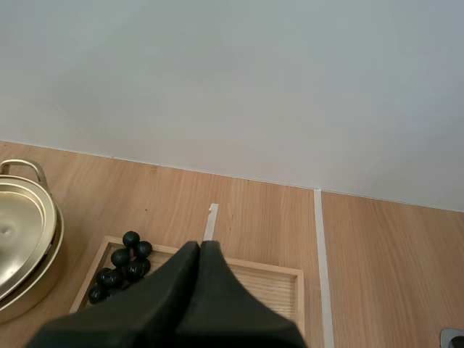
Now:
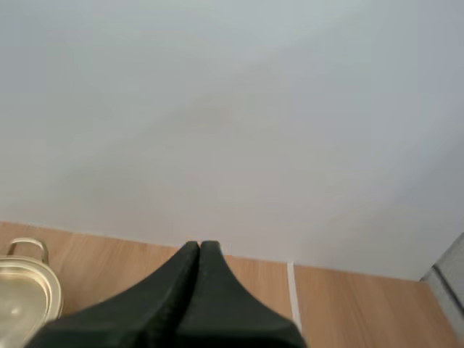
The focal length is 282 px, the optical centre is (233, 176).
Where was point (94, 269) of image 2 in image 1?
[102, 192]
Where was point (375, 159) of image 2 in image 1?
[451, 56]
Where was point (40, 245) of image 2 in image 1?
[35, 165]
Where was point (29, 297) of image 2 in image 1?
[28, 220]
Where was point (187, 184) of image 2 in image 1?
[197, 94]
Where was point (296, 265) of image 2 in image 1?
[324, 192]
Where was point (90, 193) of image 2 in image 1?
[87, 108]
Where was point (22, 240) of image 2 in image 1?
[14, 159]
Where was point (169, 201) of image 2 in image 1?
[177, 117]
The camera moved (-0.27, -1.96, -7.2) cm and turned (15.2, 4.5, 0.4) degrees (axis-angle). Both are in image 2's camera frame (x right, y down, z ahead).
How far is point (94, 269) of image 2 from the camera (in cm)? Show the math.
Match in image 1: (102, 192)
Lens distortion: small
Without the rotation = (102, 192) rotated by (-15.2, -4.5, -0.4) degrees = (66, 274)
Shift in x = 66 - 94 = -28 px
Pixels from centre = 66 - 233 = -167 px
Depth = (focal length * move right - pixels from centre * move ahead) / shift = (282 * (-0.27) - (-167) * (-7.2)) / (-28) = (-76.14 - 1202.4) / (-28) = -1278.54 / (-28) = 45.7 cm
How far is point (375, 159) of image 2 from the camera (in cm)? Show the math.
Match in image 1: (451, 56)
Lens distortion: small
Without the rotation = (451, 56) rotated by (-15.2, -4.5, -0.4) degrees = (404, 140)
Shift in x = 404 - 375 = 29 px
Pixels from centre = 404 - 233 = 171 px
Depth = (focal length * move right - pixels from centre * move ahead) / shift = (282 * (-0.27) - 171 * (-7.2)) / 29 = (-76.14 - (-1231.2)) / 29 = 1155.06 / 29 = 39.8 cm
